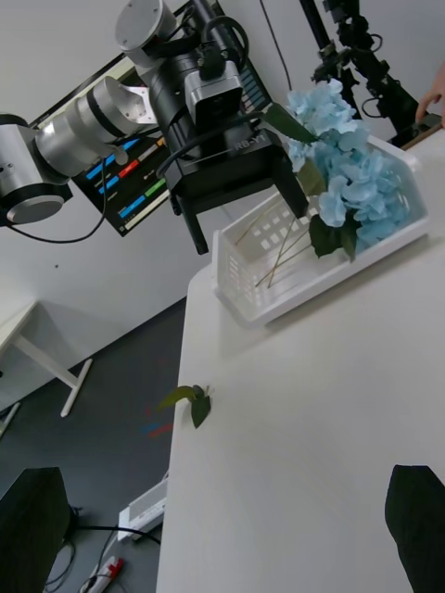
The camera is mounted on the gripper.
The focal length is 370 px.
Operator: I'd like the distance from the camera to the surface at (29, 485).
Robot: 9 centimeters
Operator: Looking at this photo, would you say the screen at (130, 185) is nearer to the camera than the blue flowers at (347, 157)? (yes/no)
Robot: No
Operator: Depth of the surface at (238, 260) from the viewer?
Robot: 80 centimeters
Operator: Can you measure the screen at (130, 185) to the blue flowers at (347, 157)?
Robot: 143 centimeters
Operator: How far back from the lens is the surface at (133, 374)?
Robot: 246 centimeters
